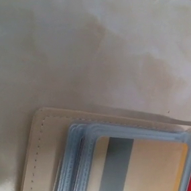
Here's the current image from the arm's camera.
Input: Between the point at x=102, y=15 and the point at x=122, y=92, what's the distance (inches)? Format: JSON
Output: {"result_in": 1.4}
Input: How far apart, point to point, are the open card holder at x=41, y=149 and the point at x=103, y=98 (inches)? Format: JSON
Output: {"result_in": 1.4}
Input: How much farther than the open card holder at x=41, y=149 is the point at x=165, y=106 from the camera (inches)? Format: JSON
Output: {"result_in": 1.1}
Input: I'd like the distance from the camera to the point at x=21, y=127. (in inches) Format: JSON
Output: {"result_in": 4.1}
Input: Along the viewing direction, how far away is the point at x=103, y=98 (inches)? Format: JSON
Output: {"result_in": 4.8}
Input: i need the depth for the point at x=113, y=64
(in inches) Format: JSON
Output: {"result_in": 4.8}
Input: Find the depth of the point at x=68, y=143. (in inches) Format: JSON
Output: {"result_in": 4.4}
